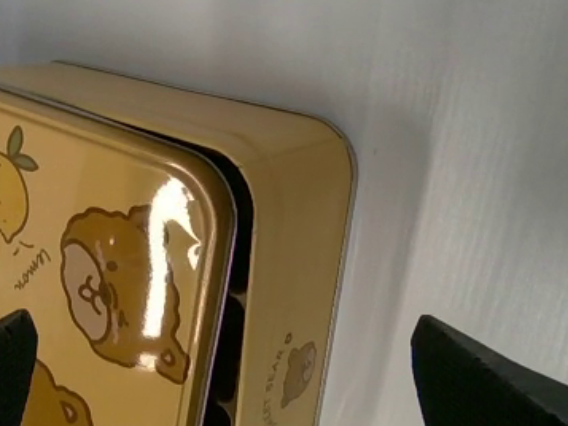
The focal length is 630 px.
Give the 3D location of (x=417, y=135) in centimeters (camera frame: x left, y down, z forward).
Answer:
(-4.2, -2.4, 20.4)

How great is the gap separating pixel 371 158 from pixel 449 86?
0.034 metres

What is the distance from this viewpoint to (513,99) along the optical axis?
0.186m

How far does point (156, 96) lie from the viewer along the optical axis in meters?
0.237

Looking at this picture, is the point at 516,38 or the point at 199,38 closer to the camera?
the point at 516,38

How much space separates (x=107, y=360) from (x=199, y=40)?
12.7cm

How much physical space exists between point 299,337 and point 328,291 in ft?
0.067

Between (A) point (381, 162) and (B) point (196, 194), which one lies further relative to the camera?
(A) point (381, 162)

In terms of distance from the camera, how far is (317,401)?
0.819 ft

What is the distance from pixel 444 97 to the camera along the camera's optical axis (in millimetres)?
197

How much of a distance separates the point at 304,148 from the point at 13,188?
0.333 ft

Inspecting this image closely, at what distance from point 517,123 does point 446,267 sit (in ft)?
0.167

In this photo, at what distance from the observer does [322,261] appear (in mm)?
219

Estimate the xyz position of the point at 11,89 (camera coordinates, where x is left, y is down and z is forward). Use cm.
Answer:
(9.8, -4.4, 21.9)

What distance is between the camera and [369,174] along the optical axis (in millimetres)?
217

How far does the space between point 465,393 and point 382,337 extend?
0.110 m

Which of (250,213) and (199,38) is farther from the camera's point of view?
(199,38)

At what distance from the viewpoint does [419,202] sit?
0.686ft

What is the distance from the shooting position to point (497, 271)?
0.654 ft

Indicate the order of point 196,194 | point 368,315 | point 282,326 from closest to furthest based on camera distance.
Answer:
point 196,194 → point 282,326 → point 368,315

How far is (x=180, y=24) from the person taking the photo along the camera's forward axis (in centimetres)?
24.9

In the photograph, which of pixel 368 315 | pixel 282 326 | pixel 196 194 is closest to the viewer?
pixel 196 194

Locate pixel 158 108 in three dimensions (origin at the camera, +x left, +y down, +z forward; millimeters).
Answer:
(44, -36, 216)
